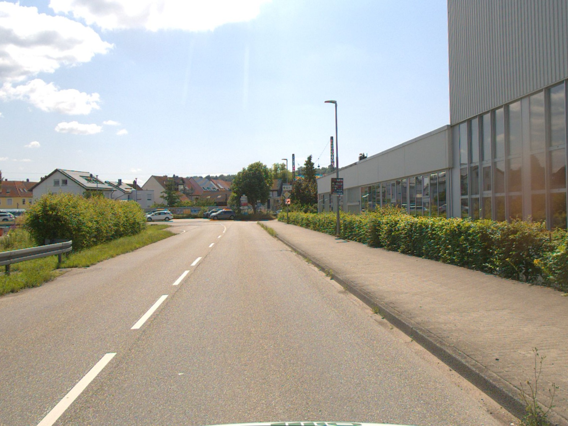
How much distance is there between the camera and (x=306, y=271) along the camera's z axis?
1462 cm

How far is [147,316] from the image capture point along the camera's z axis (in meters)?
8.47

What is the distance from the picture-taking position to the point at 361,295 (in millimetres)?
10118

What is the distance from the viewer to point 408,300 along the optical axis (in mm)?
8887

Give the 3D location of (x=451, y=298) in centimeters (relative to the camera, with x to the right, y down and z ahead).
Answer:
(255, 124, 874)

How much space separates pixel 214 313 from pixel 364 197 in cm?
2855

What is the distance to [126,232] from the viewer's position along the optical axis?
3611 cm

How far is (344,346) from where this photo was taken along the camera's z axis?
659 cm

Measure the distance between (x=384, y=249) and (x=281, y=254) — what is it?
13.1 feet

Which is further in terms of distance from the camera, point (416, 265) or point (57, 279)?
point (57, 279)

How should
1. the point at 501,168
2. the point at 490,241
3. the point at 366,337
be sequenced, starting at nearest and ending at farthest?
1. the point at 366,337
2. the point at 490,241
3. the point at 501,168

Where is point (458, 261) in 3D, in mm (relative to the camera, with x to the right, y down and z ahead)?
(4062, 1083, 13297)

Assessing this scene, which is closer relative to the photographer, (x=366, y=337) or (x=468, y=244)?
(x=366, y=337)

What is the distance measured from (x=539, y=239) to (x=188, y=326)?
6692 mm

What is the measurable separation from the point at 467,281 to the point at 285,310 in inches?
146

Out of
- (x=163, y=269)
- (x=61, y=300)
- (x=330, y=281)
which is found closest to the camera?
(x=61, y=300)

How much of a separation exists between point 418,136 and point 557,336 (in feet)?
63.9

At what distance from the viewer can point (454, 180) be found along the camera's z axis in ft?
70.4

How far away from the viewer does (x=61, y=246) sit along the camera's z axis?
1798cm

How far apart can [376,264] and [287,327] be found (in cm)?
732

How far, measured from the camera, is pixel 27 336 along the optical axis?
7.32 metres

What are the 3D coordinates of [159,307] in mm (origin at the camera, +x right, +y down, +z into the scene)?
(-2019, 1453, 9281)

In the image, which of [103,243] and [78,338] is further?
[103,243]
